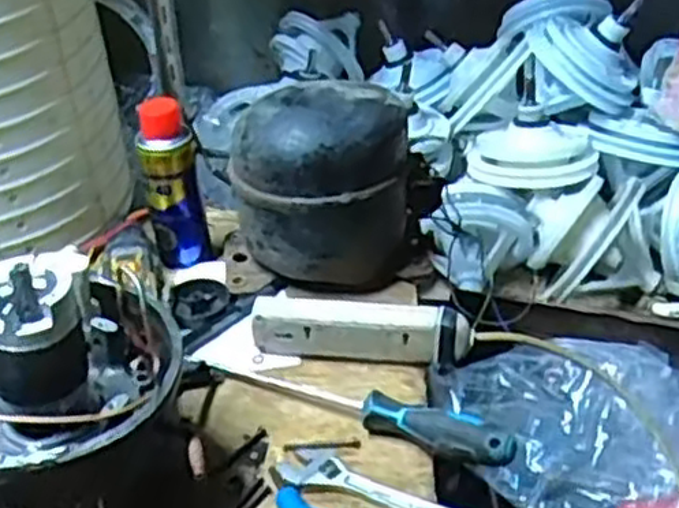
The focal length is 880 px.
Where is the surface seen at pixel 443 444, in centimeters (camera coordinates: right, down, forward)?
(7.2, 13.1, 62.6)

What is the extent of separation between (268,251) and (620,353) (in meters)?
0.343

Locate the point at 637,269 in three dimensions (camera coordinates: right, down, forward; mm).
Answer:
(319, 16, 954)

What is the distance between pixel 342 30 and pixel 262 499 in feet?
2.410

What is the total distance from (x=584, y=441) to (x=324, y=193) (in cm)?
30.4

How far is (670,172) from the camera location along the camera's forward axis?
99.3cm

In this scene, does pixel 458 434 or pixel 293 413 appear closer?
pixel 458 434

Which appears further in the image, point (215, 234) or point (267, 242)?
point (215, 234)

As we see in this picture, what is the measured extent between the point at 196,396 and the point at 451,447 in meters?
0.204

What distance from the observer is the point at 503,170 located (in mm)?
974

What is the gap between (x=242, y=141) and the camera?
732 millimetres

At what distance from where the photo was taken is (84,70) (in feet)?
2.563

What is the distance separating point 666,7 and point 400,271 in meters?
0.819

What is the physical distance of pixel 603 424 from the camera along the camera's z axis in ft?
2.535

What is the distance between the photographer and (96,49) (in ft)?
2.667

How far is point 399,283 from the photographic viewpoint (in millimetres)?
807

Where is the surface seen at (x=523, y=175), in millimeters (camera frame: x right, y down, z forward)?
(203, -87, 967)

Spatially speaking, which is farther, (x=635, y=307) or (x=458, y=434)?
(x=635, y=307)

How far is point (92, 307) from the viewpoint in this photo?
24.60 inches

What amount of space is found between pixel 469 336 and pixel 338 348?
0.106m

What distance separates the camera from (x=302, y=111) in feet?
2.392

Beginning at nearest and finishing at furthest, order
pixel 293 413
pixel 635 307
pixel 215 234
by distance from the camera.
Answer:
1. pixel 293 413
2. pixel 215 234
3. pixel 635 307

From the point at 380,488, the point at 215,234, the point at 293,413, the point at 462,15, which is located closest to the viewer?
the point at 380,488
